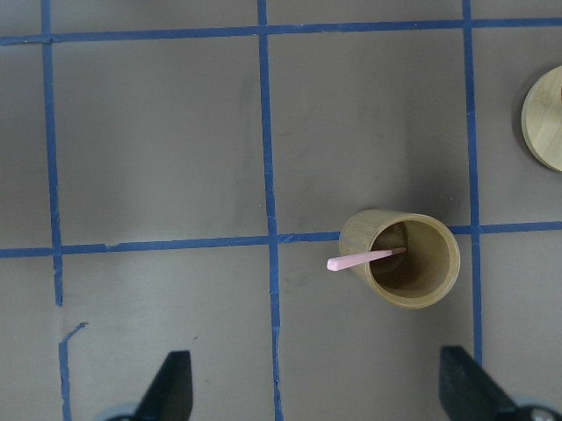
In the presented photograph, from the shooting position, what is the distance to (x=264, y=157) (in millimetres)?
468

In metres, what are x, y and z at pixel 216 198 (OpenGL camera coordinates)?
(-0.080, 0.011, -0.467)

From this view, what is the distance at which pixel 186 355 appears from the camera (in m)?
0.141

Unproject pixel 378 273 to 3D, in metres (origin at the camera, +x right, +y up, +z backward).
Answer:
(0.105, -0.075, -0.464)

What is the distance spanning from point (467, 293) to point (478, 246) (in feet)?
0.189

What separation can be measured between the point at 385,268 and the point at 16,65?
0.477 meters

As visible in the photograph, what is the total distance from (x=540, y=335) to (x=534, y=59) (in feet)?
1.084

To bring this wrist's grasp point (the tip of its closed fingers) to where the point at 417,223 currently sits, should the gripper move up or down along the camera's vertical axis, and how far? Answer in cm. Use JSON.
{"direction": "up", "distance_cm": 4.5}

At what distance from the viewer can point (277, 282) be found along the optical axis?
18.61 inches

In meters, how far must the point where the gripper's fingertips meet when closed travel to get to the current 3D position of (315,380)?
0.349

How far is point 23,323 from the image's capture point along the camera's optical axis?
462mm

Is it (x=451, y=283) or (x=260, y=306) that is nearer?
(x=451, y=283)

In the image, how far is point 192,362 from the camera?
0.471 metres

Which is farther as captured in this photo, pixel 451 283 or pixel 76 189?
pixel 76 189

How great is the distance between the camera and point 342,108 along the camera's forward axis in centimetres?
47.0

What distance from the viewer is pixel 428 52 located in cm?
47.2

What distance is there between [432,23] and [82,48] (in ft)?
1.318

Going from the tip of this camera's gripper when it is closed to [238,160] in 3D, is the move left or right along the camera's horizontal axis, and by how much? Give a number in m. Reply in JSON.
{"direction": "left", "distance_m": 0.066}

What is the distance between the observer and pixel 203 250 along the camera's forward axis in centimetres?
46.8

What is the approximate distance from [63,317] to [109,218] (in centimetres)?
12.6

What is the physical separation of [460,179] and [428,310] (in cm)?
16.0

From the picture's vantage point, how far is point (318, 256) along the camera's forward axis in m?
0.474

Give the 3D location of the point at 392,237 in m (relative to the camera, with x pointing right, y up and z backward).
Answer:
(0.122, -0.034, -0.463)

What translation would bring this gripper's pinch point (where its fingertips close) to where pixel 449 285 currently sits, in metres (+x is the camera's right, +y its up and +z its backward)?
(0.131, -0.008, -0.193)
